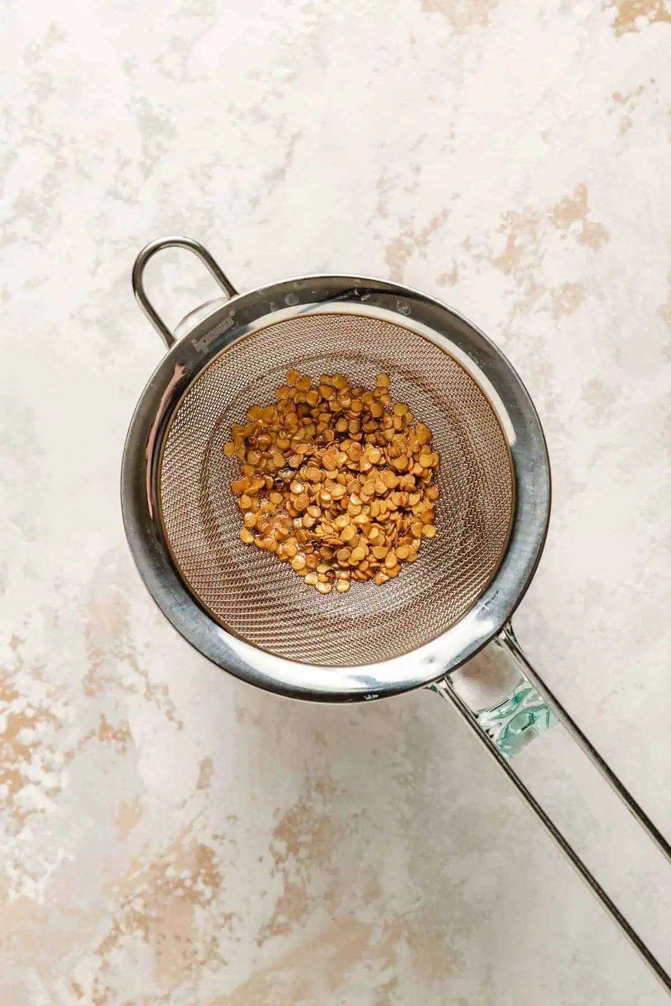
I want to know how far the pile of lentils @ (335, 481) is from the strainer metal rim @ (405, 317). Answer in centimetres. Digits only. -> 5.9
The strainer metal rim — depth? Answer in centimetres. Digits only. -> 32.0
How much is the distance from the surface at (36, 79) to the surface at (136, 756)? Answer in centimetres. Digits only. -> 21.4
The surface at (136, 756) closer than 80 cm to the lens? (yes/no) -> yes
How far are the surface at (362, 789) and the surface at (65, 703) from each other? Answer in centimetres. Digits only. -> 9.7
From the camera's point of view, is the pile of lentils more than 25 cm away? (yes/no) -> yes
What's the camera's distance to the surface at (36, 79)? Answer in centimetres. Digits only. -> 37.7
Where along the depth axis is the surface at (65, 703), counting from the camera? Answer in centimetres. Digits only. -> 37.9
